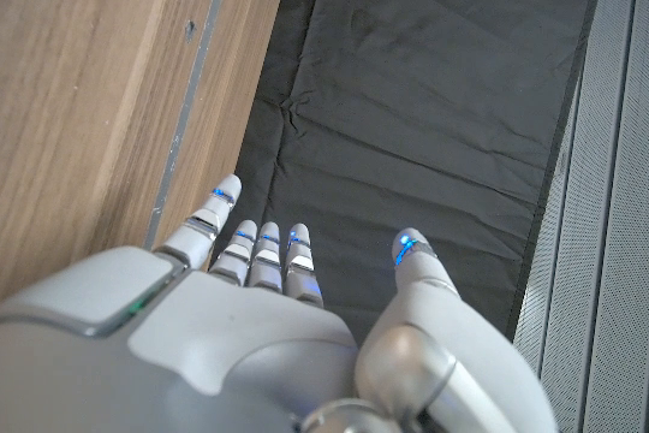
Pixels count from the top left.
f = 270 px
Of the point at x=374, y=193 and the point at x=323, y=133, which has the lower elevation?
The point at x=323, y=133.

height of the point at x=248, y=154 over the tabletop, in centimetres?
Approximately 0.0 cm.

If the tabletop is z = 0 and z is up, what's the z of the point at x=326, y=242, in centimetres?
Approximately 22.3 cm.

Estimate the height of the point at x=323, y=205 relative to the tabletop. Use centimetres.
Approximately 19.5 cm.

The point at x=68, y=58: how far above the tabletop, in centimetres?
Approximately 0.0 cm.

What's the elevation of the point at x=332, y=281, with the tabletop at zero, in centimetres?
Approximately 26.1 cm.

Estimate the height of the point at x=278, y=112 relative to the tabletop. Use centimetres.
Approximately 4.1 cm.

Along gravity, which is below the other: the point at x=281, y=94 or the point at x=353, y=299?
The point at x=281, y=94.

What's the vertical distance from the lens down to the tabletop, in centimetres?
Approximately 11.4 cm.

